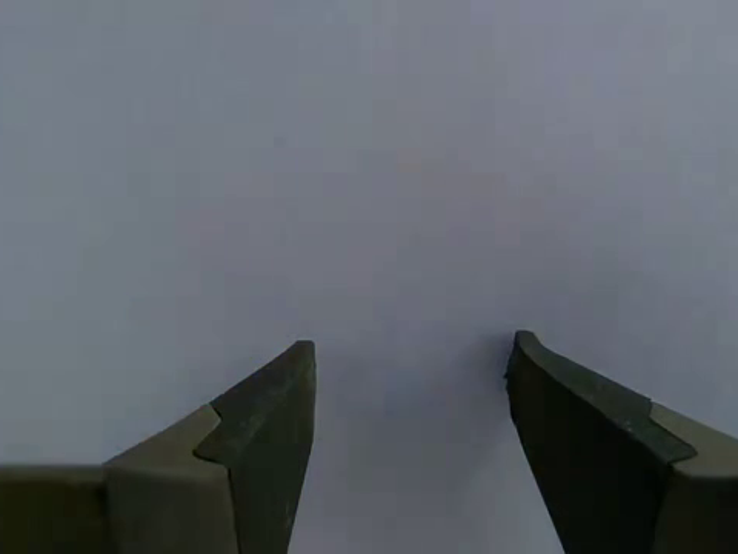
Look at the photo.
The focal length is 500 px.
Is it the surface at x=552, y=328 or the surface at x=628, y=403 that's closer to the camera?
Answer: surface at x=628, y=403
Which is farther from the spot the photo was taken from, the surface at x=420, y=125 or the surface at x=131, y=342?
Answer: surface at x=131, y=342
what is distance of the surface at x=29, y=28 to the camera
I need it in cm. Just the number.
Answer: 13.3
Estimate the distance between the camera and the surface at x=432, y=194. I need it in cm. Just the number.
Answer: 11.0
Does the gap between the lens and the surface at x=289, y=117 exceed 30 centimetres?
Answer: no
